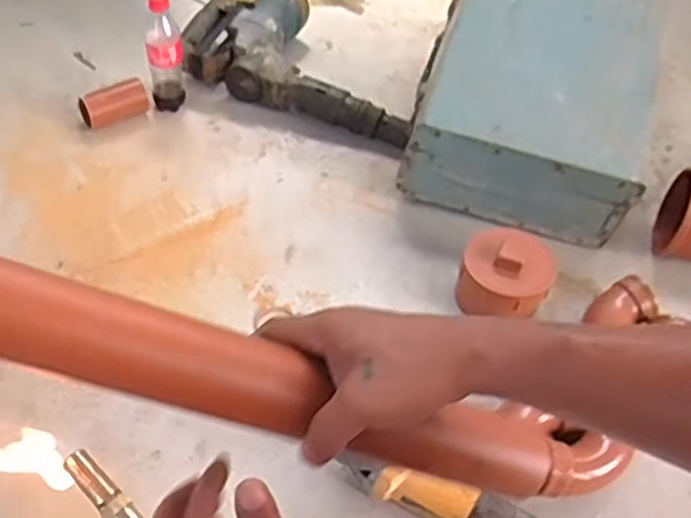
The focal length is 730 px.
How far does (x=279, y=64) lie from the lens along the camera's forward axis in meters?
1.20

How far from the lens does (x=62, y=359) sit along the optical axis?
1.249 ft

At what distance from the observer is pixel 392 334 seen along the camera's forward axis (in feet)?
1.39

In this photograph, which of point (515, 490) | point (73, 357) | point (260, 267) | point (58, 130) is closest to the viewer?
point (73, 357)

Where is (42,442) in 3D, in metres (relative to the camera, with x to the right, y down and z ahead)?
(-0.241, 0.145, 0.534)

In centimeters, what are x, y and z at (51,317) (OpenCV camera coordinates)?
(-16.2, 3.1, 37.8)

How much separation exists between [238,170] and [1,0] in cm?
62.6

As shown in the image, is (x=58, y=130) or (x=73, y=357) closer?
(x=73, y=357)

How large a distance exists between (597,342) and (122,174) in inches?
34.16

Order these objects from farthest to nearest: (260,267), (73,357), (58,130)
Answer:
(58,130) → (260,267) → (73,357)

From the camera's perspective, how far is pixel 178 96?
120.4 cm

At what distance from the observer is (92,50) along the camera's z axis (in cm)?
127.2

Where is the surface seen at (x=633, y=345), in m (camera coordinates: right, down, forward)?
(0.140, 0.047, 0.396)

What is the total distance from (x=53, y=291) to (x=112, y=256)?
24.91 inches

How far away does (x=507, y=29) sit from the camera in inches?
46.10

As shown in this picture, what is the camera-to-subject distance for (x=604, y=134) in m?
1.05

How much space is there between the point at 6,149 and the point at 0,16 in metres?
0.35

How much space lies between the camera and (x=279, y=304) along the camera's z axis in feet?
3.17

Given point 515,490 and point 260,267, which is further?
point 260,267

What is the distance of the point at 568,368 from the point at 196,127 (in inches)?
35.68

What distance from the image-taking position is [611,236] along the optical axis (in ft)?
3.44

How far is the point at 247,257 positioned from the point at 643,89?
1.933 feet
